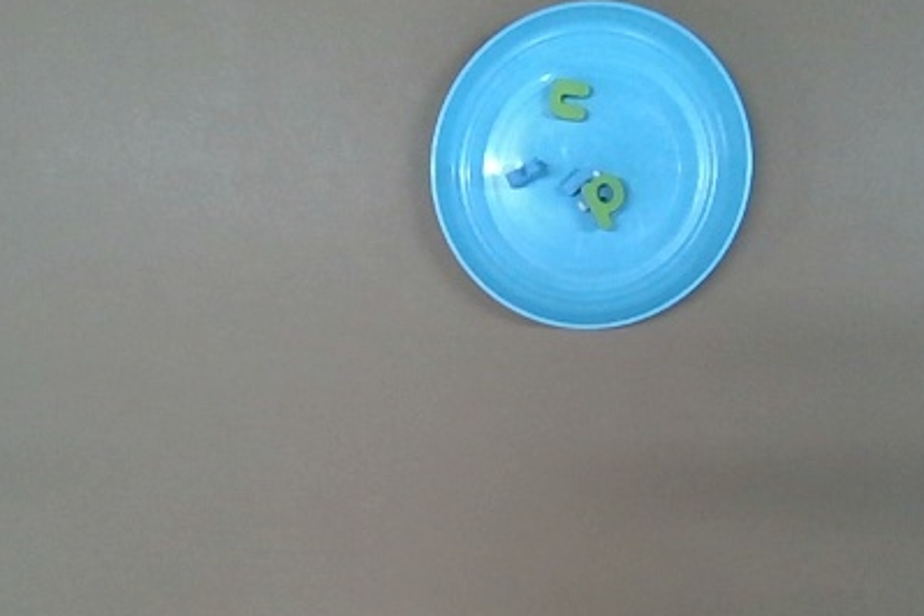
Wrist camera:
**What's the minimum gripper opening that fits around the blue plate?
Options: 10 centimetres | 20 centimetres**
20 centimetres

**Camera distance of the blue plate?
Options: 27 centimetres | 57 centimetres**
57 centimetres

